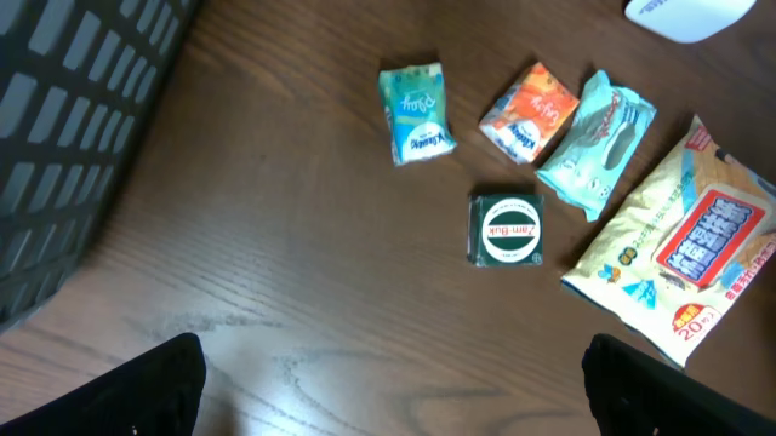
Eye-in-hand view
Which spans more at its longest, the teal packet @ <583, 168> or the orange packet @ <526, 116>?
The teal packet.
How wide must the gripper open to fit around the orange packet @ <526, 116>? Round it.
Approximately 0.05 m.
